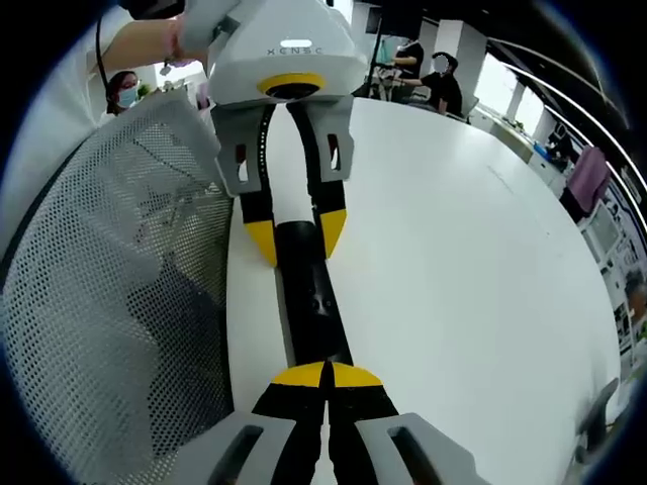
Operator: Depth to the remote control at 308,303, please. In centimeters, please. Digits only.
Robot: 16.1
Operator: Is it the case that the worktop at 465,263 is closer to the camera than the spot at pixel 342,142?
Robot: no
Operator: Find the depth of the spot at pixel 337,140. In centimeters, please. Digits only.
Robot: 13.7
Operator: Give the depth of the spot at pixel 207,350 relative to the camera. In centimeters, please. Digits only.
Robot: 14.8
